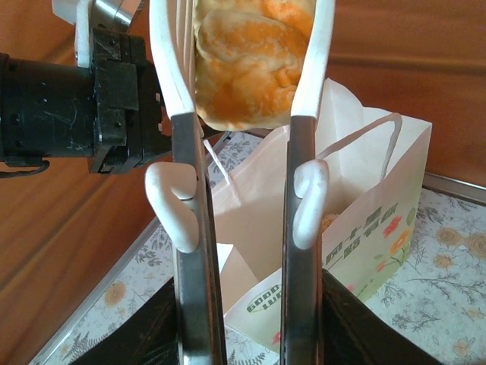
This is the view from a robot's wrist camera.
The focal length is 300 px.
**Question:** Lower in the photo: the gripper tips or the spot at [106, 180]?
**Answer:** the gripper tips

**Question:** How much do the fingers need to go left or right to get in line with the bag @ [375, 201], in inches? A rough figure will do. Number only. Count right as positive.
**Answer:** 4

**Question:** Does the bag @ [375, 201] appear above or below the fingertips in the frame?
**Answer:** above

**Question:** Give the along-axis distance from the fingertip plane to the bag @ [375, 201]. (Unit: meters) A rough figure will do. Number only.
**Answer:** 0.13

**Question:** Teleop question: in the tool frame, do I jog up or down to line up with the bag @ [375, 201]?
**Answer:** down

